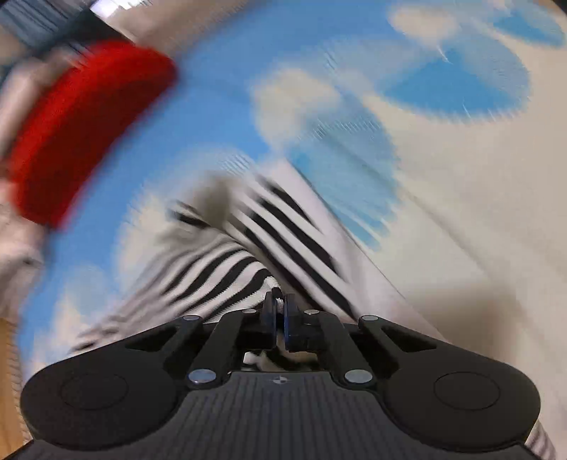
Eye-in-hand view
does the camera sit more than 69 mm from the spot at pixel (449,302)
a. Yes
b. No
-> a
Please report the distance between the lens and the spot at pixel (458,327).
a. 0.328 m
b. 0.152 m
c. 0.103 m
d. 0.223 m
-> b
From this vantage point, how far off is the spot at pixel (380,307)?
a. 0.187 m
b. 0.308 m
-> a
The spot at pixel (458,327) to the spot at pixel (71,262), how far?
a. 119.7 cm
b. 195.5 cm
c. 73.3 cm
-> c
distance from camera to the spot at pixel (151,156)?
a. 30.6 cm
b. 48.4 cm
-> b
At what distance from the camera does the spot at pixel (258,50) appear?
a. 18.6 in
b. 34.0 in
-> a
